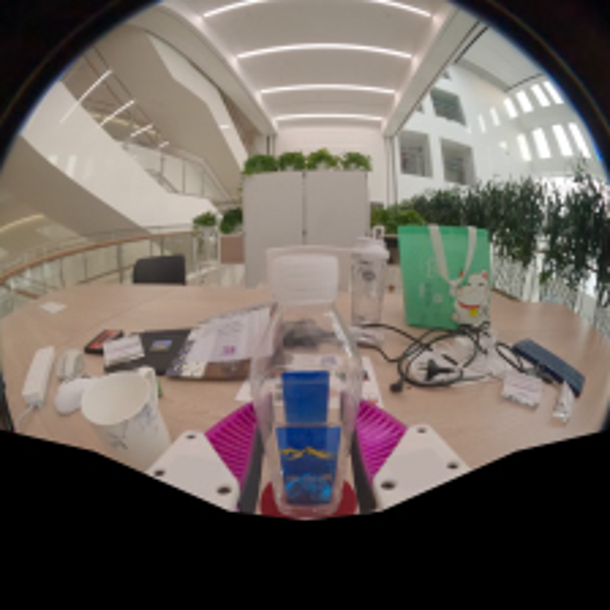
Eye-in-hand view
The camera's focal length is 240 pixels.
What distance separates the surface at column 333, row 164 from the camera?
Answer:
256.5cm
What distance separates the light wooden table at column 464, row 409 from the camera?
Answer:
26.4cm
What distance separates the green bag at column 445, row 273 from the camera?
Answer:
48.7cm
